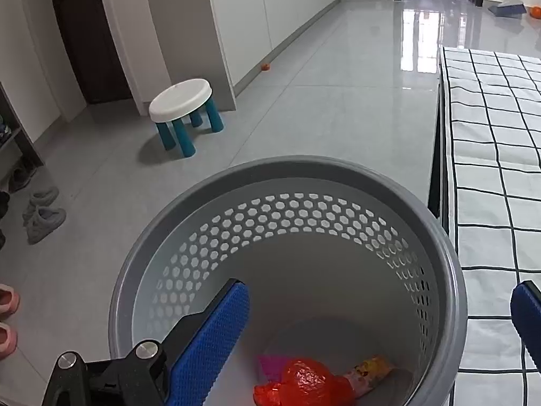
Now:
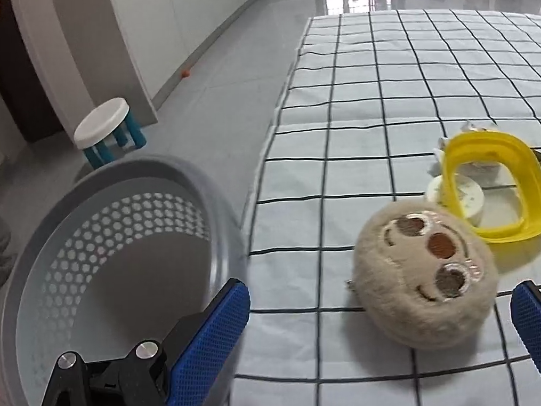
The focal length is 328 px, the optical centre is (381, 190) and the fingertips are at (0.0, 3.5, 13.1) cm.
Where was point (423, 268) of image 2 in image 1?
out of view
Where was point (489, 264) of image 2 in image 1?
out of view
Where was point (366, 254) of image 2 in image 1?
out of view
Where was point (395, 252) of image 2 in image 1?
out of view
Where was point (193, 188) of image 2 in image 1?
[401, 203]
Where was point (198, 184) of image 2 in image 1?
[408, 200]
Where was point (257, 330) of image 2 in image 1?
[474, 333]
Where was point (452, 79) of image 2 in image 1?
out of view
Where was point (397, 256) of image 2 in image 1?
out of view
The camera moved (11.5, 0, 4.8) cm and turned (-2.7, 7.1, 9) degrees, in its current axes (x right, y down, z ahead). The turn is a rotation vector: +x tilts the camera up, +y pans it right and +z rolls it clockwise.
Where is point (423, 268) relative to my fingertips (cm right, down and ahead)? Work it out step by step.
Same point in image 1: out of view, so can't triangulate
Depth by eye ≈ 13.5 cm
Right of the camera = (x - centre x) × depth / focal length = (423 - 381) × 13.5 / 328 = 1.7 cm
Down from the camera = (y - centre y) × depth / focal length = (268 - 190) × 13.5 / 328 = 3.2 cm
From the fingertips = (right, down, depth) - fingertips = (1.7, 3.2, 13.5) - (0.0, 3.5, 13.1) = (1.7, -0.3, 0.4) cm
Would closing now pinch that exact spot? yes
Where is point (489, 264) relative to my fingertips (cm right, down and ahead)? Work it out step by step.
Same point in image 1: out of view, so can't triangulate
Depth by eye ≈ 14.3 cm
Right of the camera ≈ 5.0 cm
Down from the camera ≈ 3.4 cm
From the fingertips = (right, down, depth) - fingertips = (5.0, 3.4, 14.3) - (0.0, 3.5, 13.1) = (5.0, -0.1, 1.2) cm
Would closing now pinch that exact spot? no
